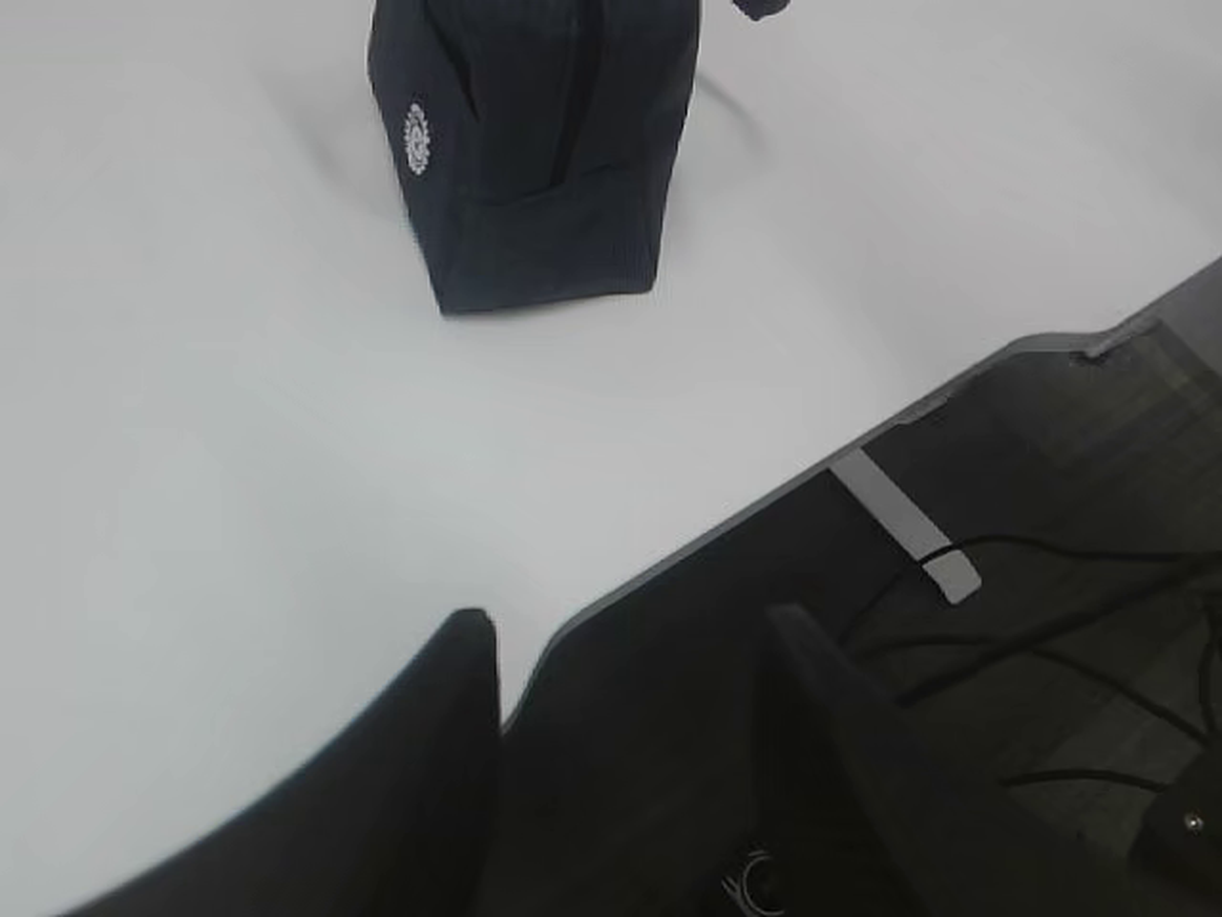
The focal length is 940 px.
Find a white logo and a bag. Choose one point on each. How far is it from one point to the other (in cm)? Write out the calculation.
White logo: pixel (417, 138), depth: about 46.8 cm
Bag: pixel (531, 113), depth: about 40.3 cm
Offset across the image: about 6.3 cm
Depth offset = 46.8 - 40.3 = 6.5 cm
Total distance = sqrt(offset across the image^2 + depth offset^2) = sqrt(6.3^2 + 6.5^2) = 9.1 cm
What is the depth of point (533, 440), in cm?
45.4
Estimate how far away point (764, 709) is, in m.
0.11
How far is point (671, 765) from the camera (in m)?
1.02
